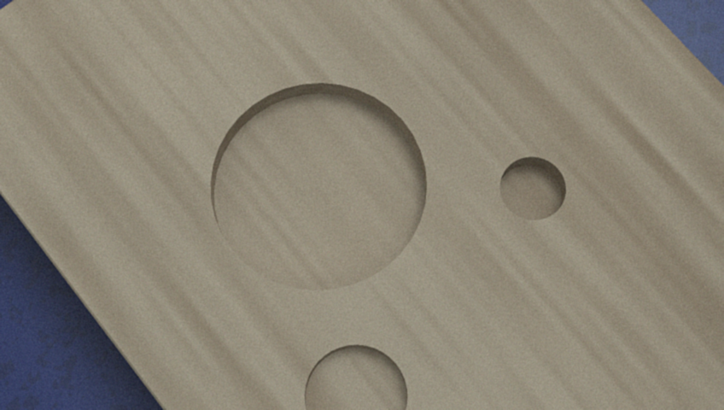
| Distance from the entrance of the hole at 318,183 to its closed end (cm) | 0.7 centimetres |
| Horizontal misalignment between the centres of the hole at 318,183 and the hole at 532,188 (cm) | 5.1 centimetres |
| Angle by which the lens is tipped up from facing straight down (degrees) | 16° |
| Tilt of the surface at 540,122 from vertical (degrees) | 90° |
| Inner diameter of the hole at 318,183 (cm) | 5.1 centimetres |
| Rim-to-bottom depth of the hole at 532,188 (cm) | 0.7 centimetres |
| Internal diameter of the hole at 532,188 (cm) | 1.6 centimetres |
